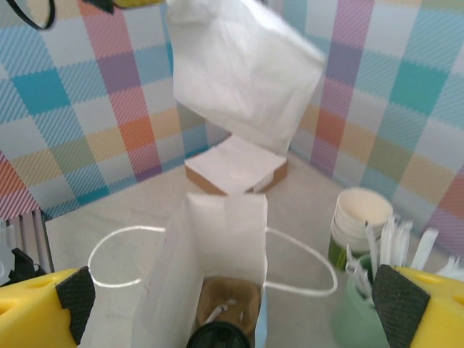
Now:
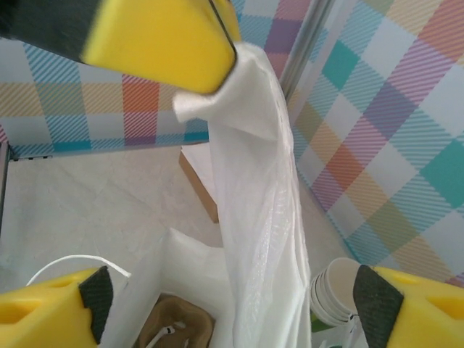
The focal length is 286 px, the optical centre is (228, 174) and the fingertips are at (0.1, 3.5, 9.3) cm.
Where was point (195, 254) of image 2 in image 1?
[215, 212]
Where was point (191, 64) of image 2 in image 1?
out of view
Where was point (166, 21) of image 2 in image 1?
out of view
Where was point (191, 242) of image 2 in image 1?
[207, 199]
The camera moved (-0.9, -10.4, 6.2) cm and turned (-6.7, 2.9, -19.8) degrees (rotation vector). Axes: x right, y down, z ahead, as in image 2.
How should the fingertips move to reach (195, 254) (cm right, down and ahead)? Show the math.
Same point in image 1: (215, 212)
Lens distortion: small
Corrected for the turn = (215, 212) rotated by (6.7, -2.9, 19.8) degrees = (194, 170)
Parallax in y = 170 - 254 = -84 px
Pixels from centre = 170 - 174 = -4 px
Depth = (focal length * move down - pixels from centre * move ahead) / parallax = (286 * (-10.4) - (-4) * 6.2) / (-84) = (-2974.4 - (-24.8)) / (-84) = -2949.6 / (-84) = 35.1 cm
Right of the camera = (x - centre x) * depth / focal length = (195 - 228) * 35.1 / 286 = -4.0 cm
Down from the camera = (y - centre y) * depth / focal length = (254 - 174) * 35.1 / 286 = 9.8 cm
From the fingertips = (right, down, depth) - fingertips = (-4.0, 9.8, 35.1) - (0.1, 3.5, 9.3) = (-4.1, 6.3, 25.8) cm
Between the fingers? no
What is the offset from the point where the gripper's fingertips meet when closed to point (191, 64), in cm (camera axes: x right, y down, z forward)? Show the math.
Same point in image 1: out of view, so can't triangulate
Depth: about 8.2 cm
Right of the camera = (x - centre x) * depth / focal length = (191 - 228) * 8.2 / 286 = -1.1 cm
Down from the camera = (y - centre y) * depth / focal length = (64 - 174) * 8.2 / 286 = -3.2 cm
From the fingertips = (right, down, depth) - fingertips = (-1.1, -3.2, 8.2) - (0.1, 3.5, 9.3) = (-1.2, -6.7, -1.1) cm
Between the fingers? no
